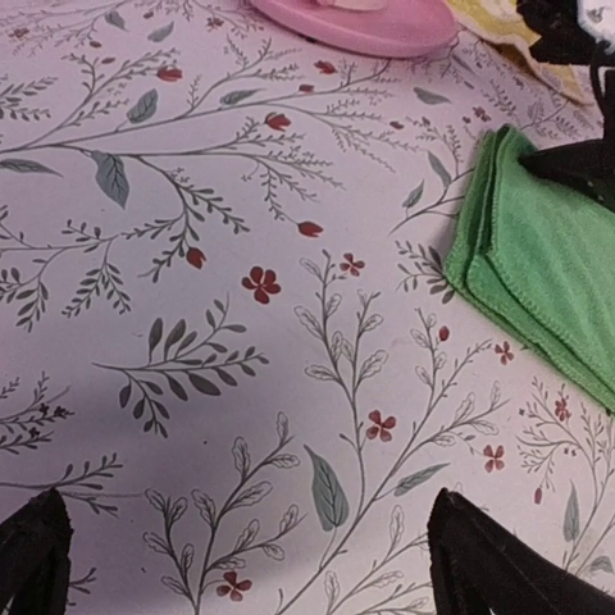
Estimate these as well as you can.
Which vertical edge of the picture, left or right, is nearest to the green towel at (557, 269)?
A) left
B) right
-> B
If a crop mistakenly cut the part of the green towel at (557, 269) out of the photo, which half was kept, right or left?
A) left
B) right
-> A
